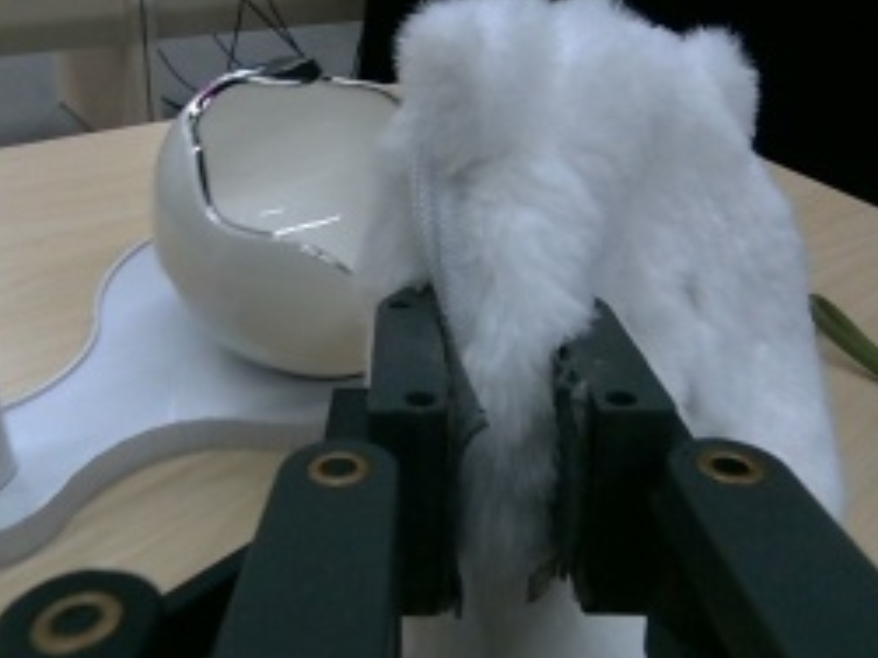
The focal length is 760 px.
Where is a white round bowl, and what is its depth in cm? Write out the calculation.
Location: (271, 141)
Edge pixels: (252, 360), (282, 71)
Span in pixels = sqrt((282 - 252)^2 + (360 - 71)^2) = 291 px
Real span ≈ 11.7 cm
Depth = focal length * real span / span in pixels = 760 * 11.7 / 291 = 30.6 cm
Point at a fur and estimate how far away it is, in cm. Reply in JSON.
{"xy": [578, 187], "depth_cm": 11.4}
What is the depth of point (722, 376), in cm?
14.3
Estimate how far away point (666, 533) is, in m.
0.072
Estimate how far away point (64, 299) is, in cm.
35.5
